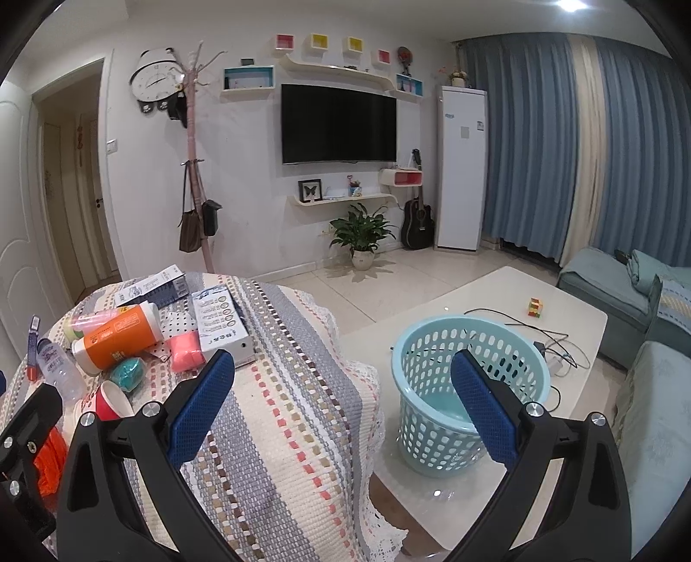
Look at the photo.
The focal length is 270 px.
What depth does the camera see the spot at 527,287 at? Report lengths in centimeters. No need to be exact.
approx. 108 centimeters
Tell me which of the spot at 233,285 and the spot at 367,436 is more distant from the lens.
the spot at 233,285
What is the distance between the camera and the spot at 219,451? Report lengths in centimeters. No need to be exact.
approx. 17 centimeters
